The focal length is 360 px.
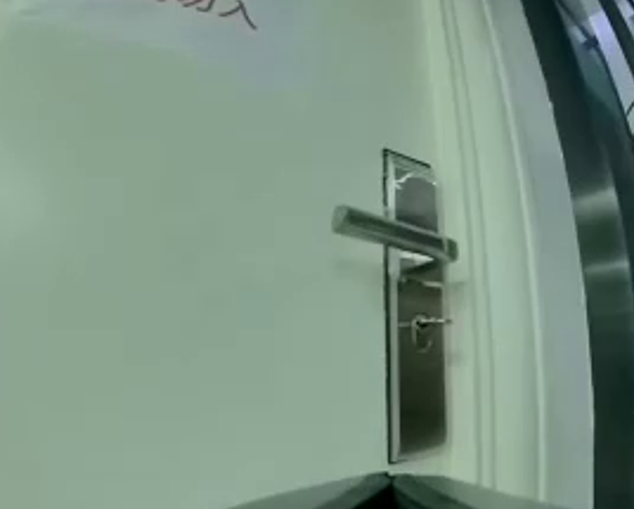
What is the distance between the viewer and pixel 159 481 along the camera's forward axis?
227 mm

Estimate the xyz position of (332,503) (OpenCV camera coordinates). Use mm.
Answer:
(2, 66, 82)

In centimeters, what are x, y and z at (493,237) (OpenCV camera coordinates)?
(20.9, -2.3, 39.3)

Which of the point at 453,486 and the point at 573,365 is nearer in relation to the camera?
the point at 453,486

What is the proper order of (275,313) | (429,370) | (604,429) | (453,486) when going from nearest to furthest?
1. (453,486)
2. (275,313)
3. (429,370)
4. (604,429)

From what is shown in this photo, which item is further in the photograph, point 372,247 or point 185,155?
point 372,247

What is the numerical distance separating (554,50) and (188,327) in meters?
0.874

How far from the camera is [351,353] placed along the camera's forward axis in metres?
0.319

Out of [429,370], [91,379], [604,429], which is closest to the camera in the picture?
[91,379]

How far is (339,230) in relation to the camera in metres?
0.275

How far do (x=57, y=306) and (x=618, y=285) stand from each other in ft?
2.290

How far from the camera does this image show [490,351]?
349mm

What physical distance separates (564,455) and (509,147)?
0.446m

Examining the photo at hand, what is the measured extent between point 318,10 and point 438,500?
1.701 feet

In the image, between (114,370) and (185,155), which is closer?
(114,370)

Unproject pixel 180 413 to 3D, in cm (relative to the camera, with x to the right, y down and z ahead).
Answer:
(-10.4, 11.4, 24.9)

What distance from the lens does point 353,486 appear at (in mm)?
91

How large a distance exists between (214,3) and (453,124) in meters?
0.321

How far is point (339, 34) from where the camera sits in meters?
0.430

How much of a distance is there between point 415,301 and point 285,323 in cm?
13.8

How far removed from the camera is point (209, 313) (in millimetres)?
280

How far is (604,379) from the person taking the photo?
1.408 feet

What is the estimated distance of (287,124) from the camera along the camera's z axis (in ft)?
1.179
